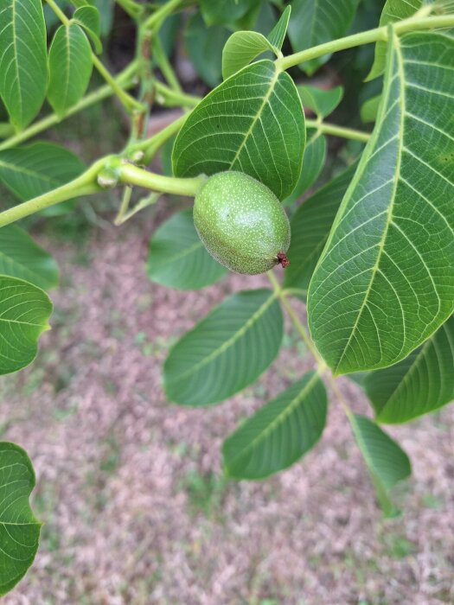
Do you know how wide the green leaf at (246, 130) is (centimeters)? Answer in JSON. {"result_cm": 4.4}
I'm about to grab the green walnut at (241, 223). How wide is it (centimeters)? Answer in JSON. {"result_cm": 2.9}
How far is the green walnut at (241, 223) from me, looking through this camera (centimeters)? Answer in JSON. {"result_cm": 25.3}
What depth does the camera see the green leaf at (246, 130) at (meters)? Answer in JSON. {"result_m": 0.261}
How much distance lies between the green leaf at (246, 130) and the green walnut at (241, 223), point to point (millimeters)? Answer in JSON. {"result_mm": 34}
